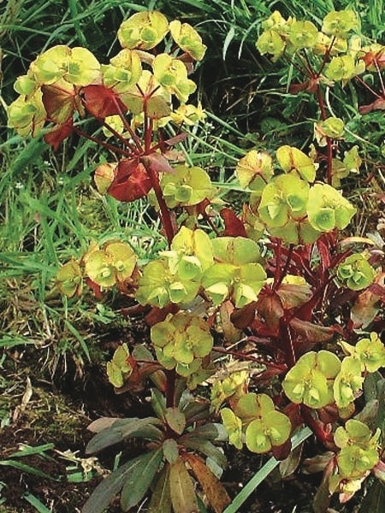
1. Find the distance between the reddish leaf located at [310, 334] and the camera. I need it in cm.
68.3 centimetres.
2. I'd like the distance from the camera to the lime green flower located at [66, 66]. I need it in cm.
63.1 centimetres.
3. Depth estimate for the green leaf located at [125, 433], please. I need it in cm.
72.2 centimetres.
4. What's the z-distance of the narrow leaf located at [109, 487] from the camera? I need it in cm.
72.7 centimetres.
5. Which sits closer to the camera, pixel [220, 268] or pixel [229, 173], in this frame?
Pixel [220, 268].
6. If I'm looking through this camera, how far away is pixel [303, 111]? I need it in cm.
107.4 centimetres.
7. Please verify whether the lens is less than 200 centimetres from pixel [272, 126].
Yes.
